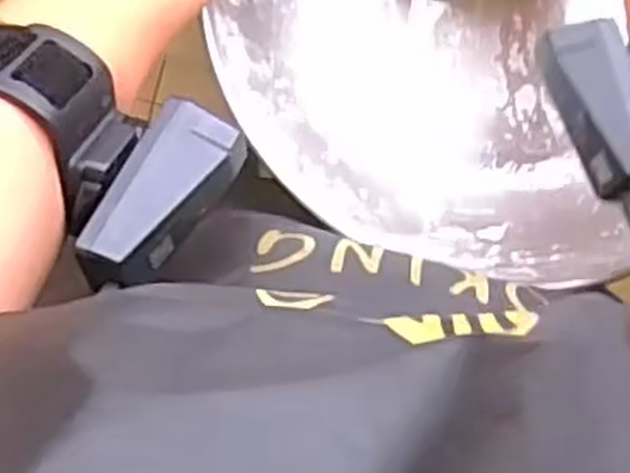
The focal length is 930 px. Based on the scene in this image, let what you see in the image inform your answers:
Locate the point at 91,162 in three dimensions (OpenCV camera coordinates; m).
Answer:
(-0.074, -0.026, 0.321)

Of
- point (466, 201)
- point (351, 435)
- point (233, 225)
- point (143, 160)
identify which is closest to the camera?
point (351, 435)

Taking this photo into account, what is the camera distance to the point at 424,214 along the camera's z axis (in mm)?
487

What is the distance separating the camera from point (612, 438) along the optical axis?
0.15 meters

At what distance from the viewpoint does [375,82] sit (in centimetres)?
50.1

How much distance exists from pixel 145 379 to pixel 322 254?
0.648ft

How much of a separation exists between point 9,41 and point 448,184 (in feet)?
0.84

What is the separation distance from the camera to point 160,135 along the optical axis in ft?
1.08

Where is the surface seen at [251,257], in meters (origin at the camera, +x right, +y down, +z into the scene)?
(-0.024, 0.008, 0.366)

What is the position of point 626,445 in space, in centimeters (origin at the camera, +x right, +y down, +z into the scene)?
(5.1, 3.4, 15.0)

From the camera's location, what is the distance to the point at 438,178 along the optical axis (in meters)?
0.50

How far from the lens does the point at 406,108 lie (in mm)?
503

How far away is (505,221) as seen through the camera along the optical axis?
49.1 centimetres

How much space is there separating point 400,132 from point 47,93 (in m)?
0.23

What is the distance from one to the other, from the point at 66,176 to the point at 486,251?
0.23 metres

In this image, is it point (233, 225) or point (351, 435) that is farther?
point (233, 225)

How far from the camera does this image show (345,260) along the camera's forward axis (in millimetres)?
362

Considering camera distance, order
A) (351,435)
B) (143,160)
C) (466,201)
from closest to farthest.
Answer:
(351,435) → (143,160) → (466,201)

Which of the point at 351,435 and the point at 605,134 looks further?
the point at 605,134

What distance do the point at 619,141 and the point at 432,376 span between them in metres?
0.19

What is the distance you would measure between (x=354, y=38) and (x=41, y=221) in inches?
9.56

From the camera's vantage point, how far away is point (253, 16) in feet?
1.58

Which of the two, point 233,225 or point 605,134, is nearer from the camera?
point 605,134
